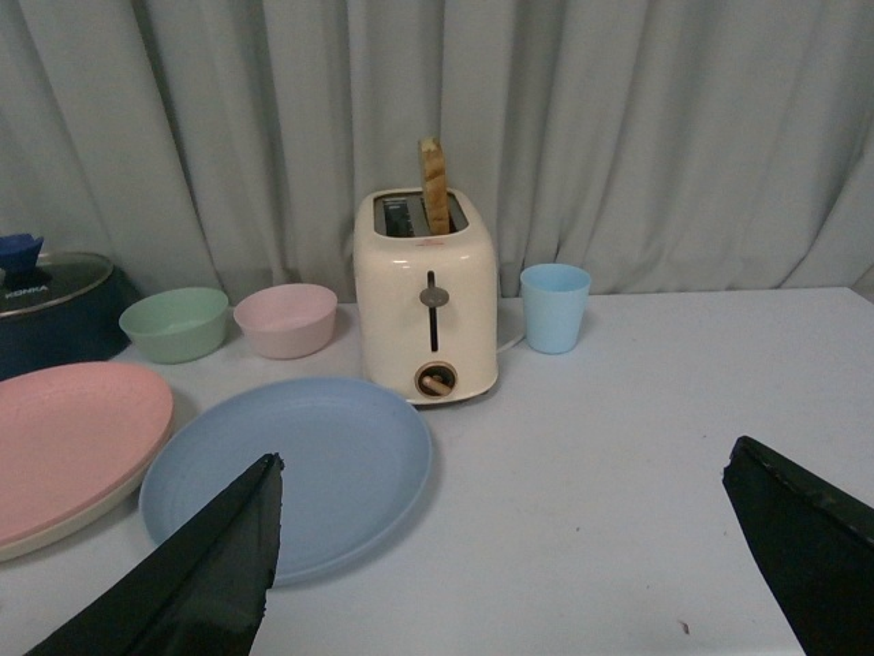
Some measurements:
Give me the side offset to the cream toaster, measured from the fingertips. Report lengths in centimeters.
2.0 cm left.
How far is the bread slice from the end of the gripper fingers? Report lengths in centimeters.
About 44.1 cm.
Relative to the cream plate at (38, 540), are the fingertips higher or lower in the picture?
Higher.
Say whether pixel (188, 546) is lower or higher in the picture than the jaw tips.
Lower.
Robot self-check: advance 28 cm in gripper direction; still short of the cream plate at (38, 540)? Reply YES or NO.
NO.
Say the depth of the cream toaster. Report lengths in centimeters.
About 47.7 cm.
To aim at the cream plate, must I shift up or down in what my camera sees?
Down.
